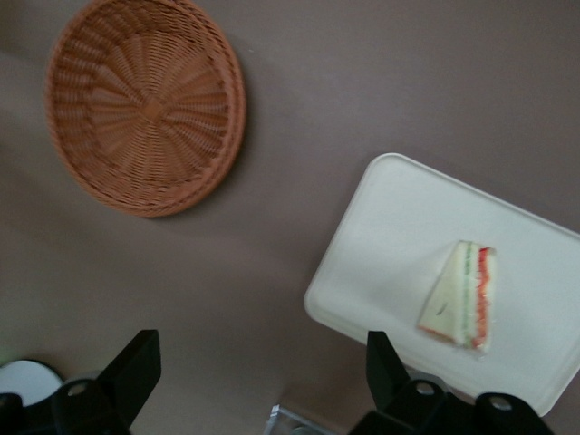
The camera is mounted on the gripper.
Prompt: What's the camera depth reading for point column 181, row 406?
Response: about 591 mm

Prompt: What's the distance to the tray at column 390, row 227 from the camera position?
Response: about 492 mm

Prompt: From the viewpoint of this shot, is point column 420, row 245 under 700 mm away? Write 1 for yes and 0 for no.
Response: 1

